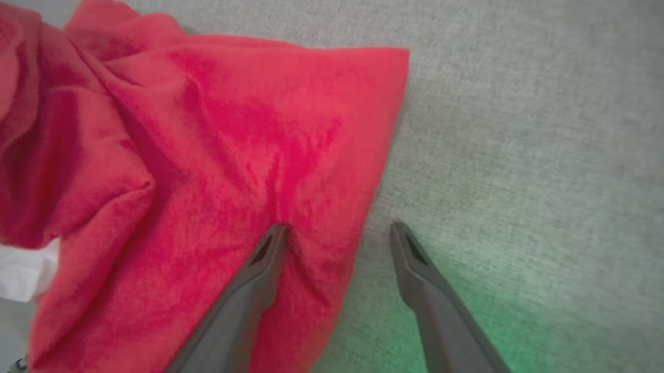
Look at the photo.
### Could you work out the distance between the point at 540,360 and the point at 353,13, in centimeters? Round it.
18

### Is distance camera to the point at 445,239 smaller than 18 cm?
yes

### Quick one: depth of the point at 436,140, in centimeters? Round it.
11

